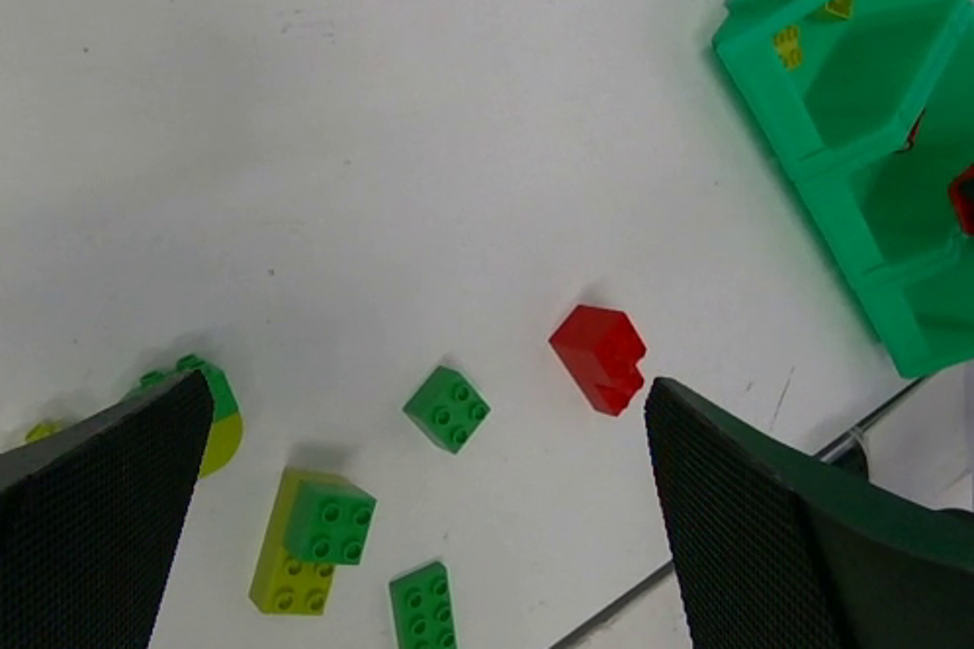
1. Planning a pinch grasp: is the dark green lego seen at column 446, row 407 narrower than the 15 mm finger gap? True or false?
false
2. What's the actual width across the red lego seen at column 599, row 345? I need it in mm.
Around 44 mm, I'd say.
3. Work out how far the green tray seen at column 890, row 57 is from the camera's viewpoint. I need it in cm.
Roughly 53.3 cm.
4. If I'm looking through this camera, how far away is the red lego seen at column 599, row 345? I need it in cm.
Close to 42.4 cm.
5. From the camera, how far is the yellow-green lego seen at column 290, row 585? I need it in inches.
That's 13.8 in.
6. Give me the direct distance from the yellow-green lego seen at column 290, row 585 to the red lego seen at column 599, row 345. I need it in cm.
Roughly 20.2 cm.
